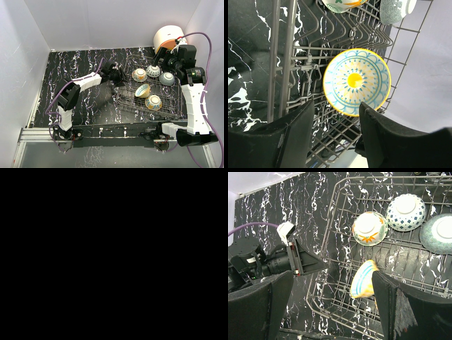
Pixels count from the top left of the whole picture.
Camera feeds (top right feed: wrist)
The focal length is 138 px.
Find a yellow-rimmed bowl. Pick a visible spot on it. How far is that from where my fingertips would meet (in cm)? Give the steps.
Where the fingertips would meet: pixel (335, 102), depth ≈ 14.9 cm
Yellow-rimmed bowl: pixel (356, 82), depth ≈ 27.8 cm
Forward = object depth − fingertip depth = 27.8 − 14.9 = 12.9 cm
Right of the fingertips ≈ 4.1 cm
Down from the fingertips ≈ -2.4 cm
Straight-line distance = √(forward² + right² + down²) = √(12.9² + 4.1² + (-2.4)²) = 13.7 cm
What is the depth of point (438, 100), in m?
0.52
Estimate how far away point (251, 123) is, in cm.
19.1
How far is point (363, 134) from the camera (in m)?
0.12
